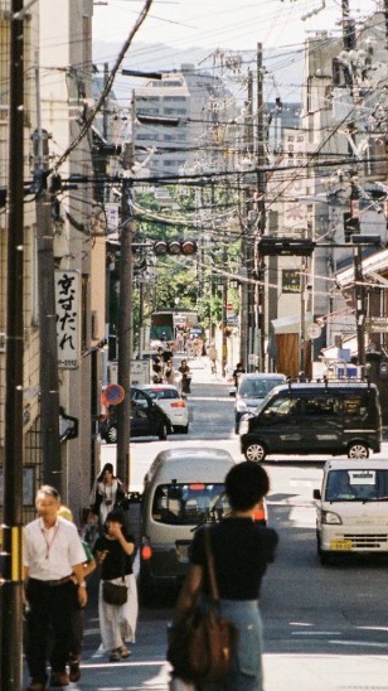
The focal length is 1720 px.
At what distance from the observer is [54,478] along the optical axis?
2628cm

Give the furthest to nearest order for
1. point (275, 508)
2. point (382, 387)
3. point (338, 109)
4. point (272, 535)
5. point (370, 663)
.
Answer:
point (382, 387) → point (338, 109) → point (275, 508) → point (370, 663) → point (272, 535)

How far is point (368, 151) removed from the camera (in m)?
68.0

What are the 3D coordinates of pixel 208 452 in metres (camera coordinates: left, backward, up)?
(-0.27, -31.57, -1.95)

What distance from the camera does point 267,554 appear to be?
8320 mm

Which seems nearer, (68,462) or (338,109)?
(68,462)

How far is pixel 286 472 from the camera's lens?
5006 cm

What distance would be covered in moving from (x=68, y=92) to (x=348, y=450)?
15.5 m

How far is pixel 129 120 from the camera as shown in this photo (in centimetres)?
4715

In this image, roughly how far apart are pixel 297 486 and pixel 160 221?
487 inches

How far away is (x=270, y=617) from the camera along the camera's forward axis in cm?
2674

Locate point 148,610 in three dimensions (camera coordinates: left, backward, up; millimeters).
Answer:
(755, -28454, -4364)

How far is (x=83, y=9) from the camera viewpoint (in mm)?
47044

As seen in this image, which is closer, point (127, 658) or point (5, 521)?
point (5, 521)

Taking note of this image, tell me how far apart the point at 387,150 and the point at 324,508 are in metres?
29.2

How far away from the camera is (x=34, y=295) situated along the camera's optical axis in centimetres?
3397

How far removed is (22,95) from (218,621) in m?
8.93

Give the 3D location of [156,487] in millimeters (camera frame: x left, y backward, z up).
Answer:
(633, -29499, -2420)

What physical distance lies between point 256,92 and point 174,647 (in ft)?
237

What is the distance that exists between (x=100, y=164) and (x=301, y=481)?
11.2m

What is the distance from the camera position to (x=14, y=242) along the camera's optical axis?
1595 centimetres

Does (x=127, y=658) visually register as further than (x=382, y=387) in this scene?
No

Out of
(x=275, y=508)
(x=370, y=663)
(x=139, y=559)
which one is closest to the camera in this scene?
(x=370, y=663)
